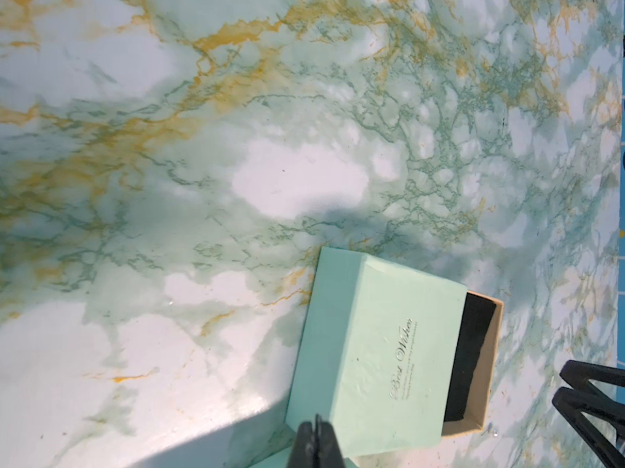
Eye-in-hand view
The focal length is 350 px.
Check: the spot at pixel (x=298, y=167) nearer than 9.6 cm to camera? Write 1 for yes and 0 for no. 0
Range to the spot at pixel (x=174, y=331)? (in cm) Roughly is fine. About 15 cm from the camera.
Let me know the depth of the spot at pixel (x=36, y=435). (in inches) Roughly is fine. Approximately 5 in.
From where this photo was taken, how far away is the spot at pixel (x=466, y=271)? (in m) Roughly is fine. 0.28 m.
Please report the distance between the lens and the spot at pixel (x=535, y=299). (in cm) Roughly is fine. Roughly 36 cm from the viewpoint.
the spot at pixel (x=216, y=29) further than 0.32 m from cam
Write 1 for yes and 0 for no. 0
